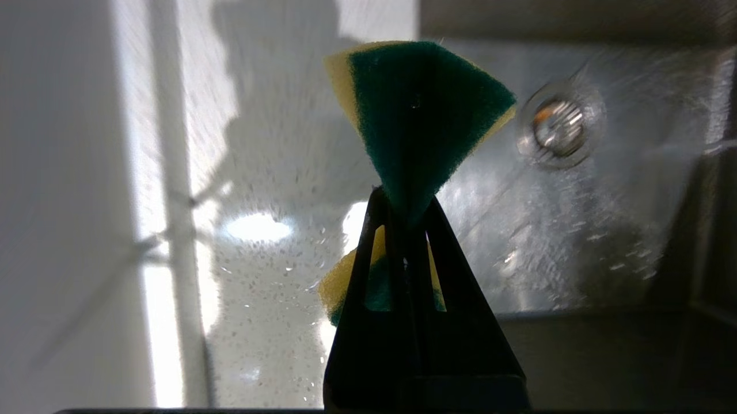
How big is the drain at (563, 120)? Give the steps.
True span ≈ 12.8 cm
Opposite edges: (530, 160), (592, 88)
Span in pixels = √((592 − 530)² + (160 − 88)²) = 95 px
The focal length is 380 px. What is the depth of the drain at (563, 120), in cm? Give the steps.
Depth = focal length × true span / span in pixels = 380 × 12.8 / 95 = 51.2 cm
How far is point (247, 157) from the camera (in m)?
0.264
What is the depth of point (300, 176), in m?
0.273
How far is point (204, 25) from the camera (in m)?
0.243
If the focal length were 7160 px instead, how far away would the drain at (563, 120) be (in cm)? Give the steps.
Depth = focal length × true span / span in pixels = 7160 × 12.8 / 95 = 964.7 cm
